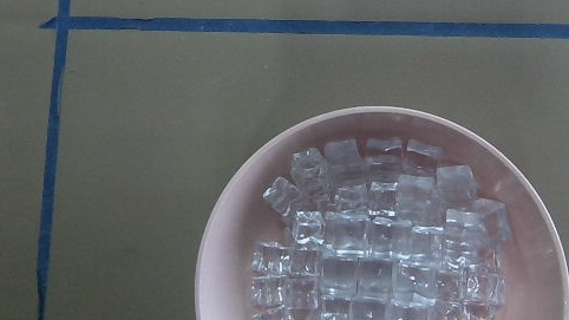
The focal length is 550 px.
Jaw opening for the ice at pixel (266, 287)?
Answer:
20 millimetres
